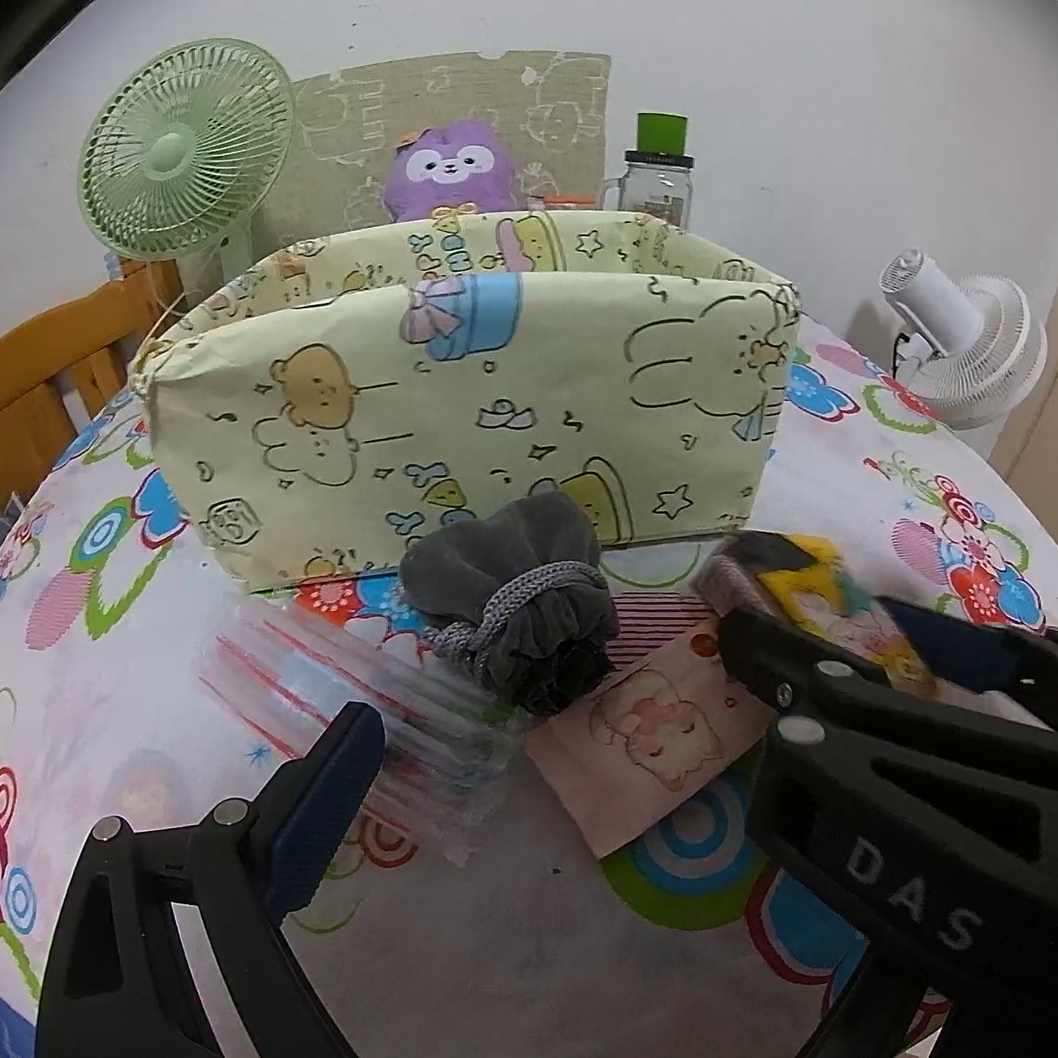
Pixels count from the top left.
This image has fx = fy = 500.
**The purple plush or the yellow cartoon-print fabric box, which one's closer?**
yellow cartoon-print fabric box

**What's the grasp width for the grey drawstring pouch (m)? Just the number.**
0.046

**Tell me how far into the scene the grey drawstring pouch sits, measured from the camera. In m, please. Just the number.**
0.114

